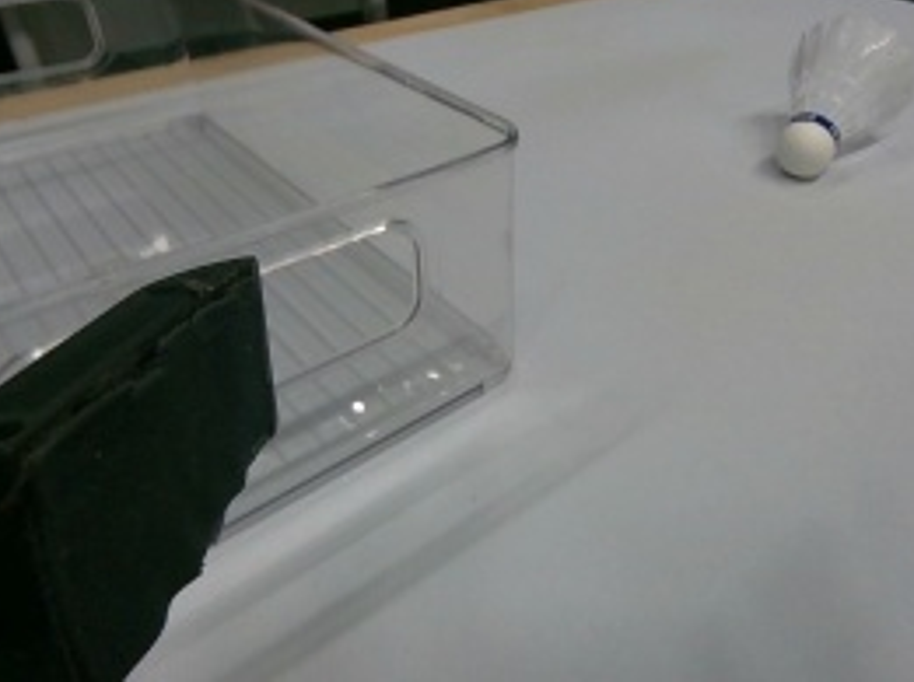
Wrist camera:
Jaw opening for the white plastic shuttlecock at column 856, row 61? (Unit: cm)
~5.3cm
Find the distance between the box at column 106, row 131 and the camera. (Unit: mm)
~363mm
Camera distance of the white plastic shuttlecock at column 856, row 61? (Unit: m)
~0.355m
